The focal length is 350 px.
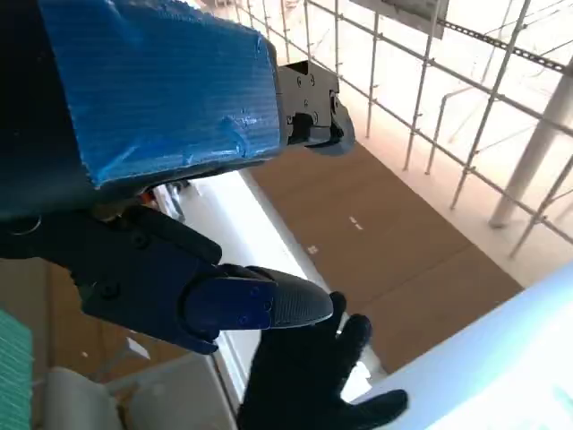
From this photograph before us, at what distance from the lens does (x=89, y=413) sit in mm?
1192

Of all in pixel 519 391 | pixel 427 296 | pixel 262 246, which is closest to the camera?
pixel 519 391

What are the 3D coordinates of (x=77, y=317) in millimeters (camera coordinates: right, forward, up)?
(-1188, 1988, -573)

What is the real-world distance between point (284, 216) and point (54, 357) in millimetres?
1511

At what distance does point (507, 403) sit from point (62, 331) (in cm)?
210.2

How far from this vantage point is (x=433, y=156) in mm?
2674

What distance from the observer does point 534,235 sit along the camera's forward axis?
2.164 metres

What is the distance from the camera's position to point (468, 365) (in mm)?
966

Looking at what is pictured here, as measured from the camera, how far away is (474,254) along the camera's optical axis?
184.7 cm

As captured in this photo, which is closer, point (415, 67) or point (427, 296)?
point (427, 296)

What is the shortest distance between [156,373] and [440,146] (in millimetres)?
2376

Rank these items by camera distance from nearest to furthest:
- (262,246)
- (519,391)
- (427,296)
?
1. (519,391)
2. (427,296)
3. (262,246)

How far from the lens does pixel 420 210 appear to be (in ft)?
6.922

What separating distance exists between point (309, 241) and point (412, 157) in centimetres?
129.1

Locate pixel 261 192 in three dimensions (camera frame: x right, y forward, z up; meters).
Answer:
(-0.170, 2.550, 0.181)

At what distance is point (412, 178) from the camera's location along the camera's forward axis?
8.911 feet

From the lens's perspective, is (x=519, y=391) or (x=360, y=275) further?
(x=360, y=275)

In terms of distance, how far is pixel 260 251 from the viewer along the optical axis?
2.451 metres

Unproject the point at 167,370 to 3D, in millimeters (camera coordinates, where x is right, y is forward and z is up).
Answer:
(-504, 1498, -657)

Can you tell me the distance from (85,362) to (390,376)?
1.597m

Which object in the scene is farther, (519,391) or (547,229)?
(547,229)

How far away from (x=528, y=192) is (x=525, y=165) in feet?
0.611

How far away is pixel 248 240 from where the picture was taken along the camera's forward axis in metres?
2.545
